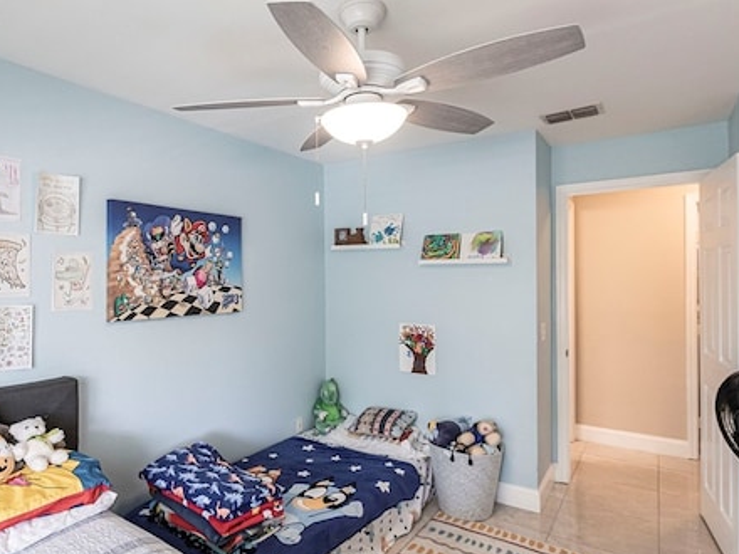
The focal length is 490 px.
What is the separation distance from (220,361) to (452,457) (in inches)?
61.0

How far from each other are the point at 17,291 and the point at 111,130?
917 millimetres

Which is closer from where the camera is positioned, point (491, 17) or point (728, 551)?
point (491, 17)

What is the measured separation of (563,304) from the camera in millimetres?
3707

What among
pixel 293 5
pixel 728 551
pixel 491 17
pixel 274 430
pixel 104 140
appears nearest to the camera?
pixel 293 5

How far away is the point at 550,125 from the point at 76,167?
266 centimetres

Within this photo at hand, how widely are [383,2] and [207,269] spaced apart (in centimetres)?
179

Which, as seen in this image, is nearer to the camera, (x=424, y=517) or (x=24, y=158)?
(x=24, y=158)

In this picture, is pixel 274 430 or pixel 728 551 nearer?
pixel 728 551

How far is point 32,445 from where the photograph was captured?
5.52 ft

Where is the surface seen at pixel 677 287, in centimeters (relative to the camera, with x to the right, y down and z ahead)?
(248, 9, 438)

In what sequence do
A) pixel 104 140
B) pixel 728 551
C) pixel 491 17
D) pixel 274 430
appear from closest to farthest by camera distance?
pixel 491 17 < pixel 104 140 < pixel 728 551 < pixel 274 430

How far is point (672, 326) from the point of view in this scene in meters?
4.41

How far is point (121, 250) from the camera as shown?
2.34m

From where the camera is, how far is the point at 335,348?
3929 millimetres

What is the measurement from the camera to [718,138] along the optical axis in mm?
3204

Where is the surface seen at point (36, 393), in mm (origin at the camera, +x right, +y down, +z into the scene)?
(-1413, 496, 1887)

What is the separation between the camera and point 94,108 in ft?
7.28

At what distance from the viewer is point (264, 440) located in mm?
3311

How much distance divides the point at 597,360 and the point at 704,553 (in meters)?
2.00

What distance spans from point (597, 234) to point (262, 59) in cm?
363

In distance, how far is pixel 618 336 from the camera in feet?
15.1

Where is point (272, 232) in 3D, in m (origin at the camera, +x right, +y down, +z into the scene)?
(-0.70, -0.31, 3.39)
